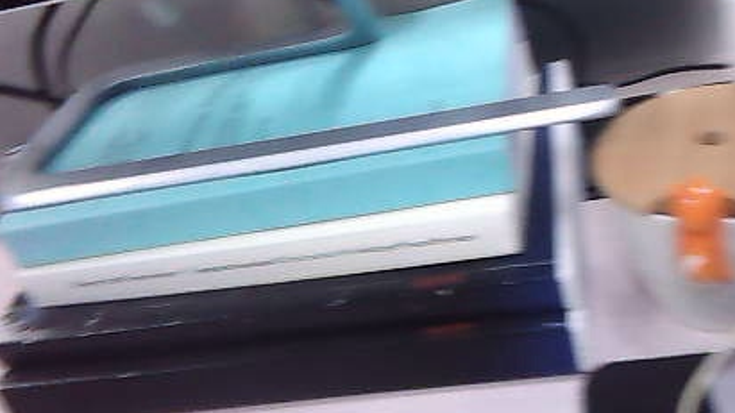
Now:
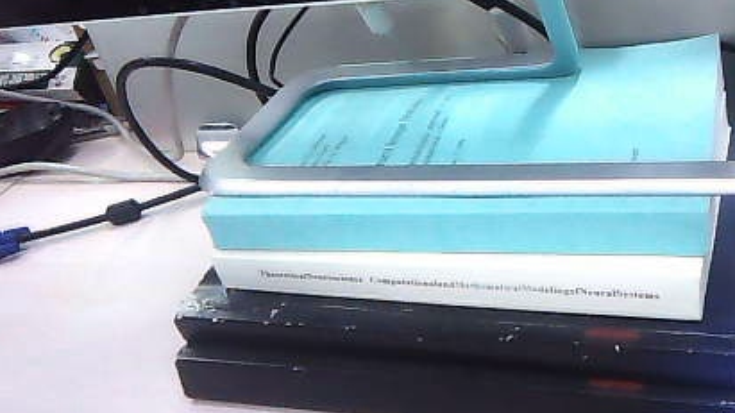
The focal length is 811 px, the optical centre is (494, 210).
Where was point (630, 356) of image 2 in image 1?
[457, 299]
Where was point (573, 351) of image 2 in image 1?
[402, 304]
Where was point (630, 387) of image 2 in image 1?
[461, 327]
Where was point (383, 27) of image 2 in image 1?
[171, 17]
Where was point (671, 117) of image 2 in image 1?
[468, 67]
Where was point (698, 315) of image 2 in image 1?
[514, 248]
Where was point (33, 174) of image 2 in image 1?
out of view
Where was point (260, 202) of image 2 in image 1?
[56, 212]
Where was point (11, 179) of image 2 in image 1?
out of view
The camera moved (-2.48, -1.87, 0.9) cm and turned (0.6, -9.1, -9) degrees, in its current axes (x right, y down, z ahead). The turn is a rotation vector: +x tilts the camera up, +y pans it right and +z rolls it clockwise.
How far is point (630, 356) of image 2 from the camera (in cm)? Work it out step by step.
In image 1: (457, 299)
Lens distortion: small
Corrected for the turn = (457, 299) rotated by (-0.6, 9.1, 9) degrees = (571, 311)
Shift in x = 571 - 630 = -59 px
Pixels from centre = 571 - 494 = 77 px
Depth = (focal length * move right - pixels from centre * move ahead) / shift = (811 * (-2.48) - 77 * 0.9) / (-59) = (-2011.28 - 69.3) / (-59) = -2080.58 / (-59) = 35.3 cm
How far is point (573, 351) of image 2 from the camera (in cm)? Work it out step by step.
In image 1: (402, 304)
Lens distortion: small
Corrected for the turn = (402, 304) rotated by (-0.6, 9.1, 9) degrees = (517, 307)
Shift in x = 517 - 573 = -56 px
Pixels from centre = 517 - 494 = 23 px
Depth = (focal length * move right - pixels from centre * move ahead) / shift = (811 * (-2.48) - 23 * 0.9) / (-56) = (-2011.28 - 20.7) / (-56) = -2031.98 / (-56) = 36.3 cm
